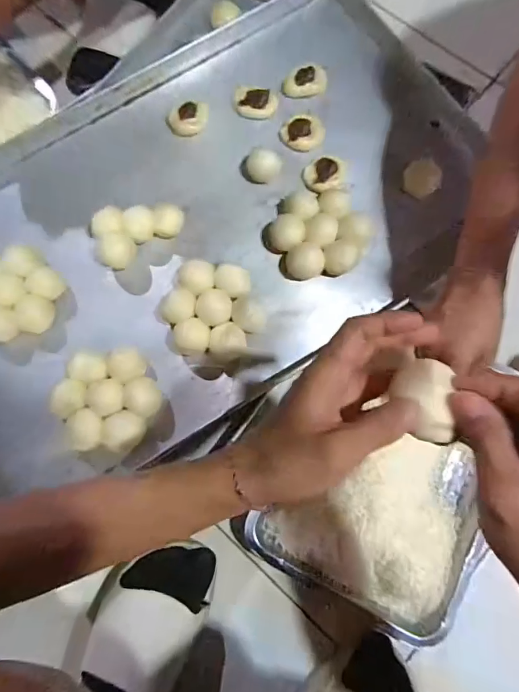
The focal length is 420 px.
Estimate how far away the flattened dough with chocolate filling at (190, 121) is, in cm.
56.7
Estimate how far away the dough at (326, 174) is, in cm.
54.0
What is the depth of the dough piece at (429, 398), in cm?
26.0
